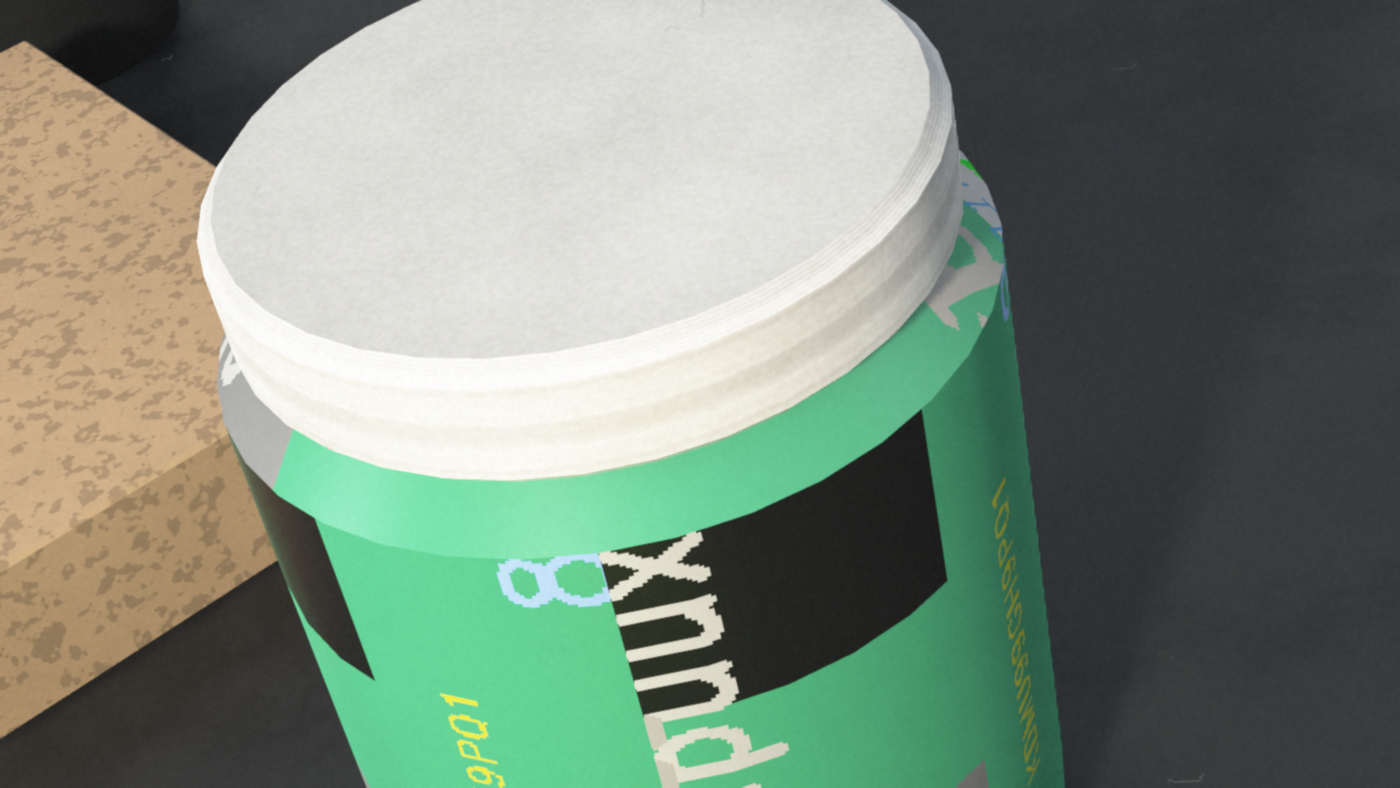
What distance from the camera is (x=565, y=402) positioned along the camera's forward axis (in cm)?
21.4

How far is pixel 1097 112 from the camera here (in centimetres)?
42.5

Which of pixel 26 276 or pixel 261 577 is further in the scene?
pixel 26 276

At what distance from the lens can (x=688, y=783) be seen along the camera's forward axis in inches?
9.51

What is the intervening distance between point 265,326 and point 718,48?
58 millimetres

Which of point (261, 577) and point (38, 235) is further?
point (38, 235)

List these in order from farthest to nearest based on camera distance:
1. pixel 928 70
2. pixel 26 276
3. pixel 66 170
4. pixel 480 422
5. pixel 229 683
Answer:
1. pixel 66 170
2. pixel 26 276
3. pixel 229 683
4. pixel 928 70
5. pixel 480 422

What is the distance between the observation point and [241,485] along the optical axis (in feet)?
1.168

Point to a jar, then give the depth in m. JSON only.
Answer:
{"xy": [638, 400], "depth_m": 0.215}

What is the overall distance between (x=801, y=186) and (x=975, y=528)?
1.70 inches

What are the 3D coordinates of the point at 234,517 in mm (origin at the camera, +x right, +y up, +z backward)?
(-71, -19, -358)

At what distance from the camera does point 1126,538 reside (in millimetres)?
338

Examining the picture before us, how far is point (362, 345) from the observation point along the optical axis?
0.219 metres

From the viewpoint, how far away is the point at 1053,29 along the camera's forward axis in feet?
1.475

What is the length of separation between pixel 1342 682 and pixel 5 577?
186mm

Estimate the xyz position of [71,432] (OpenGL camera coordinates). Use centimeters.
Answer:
(-9.5, -0.6, -35.6)

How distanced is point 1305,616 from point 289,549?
147 mm

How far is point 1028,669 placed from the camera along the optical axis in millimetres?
269
